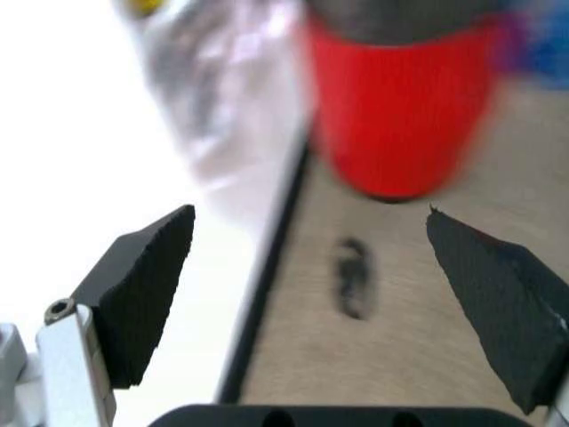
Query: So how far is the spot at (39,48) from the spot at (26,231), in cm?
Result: 12.8cm or so.
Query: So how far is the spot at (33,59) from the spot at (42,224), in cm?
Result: 11.5cm or so.
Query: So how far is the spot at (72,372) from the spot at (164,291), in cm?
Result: 4.0cm or so.
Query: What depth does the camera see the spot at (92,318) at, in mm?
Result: 71mm from the camera.
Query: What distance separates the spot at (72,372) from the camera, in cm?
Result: About 6.0cm from the camera.
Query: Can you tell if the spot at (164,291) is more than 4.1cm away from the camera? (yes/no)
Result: Yes
